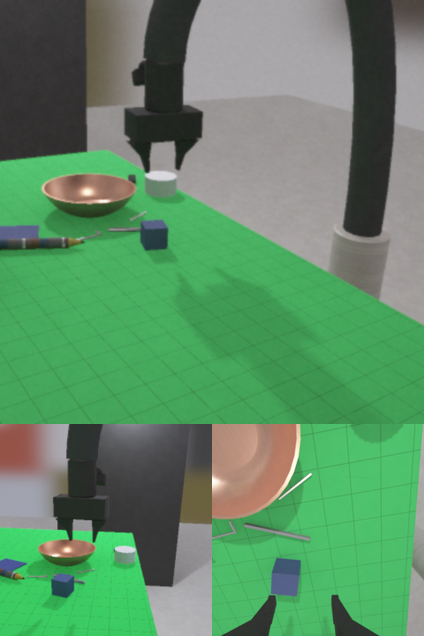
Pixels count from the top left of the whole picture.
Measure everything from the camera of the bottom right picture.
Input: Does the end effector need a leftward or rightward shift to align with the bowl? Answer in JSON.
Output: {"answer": "left"}
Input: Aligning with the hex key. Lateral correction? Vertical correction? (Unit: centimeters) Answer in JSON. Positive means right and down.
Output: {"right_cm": -10.7, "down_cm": -1.3}
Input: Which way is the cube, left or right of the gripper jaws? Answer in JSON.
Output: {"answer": "left"}
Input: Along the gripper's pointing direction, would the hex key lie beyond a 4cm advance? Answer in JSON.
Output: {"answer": true}
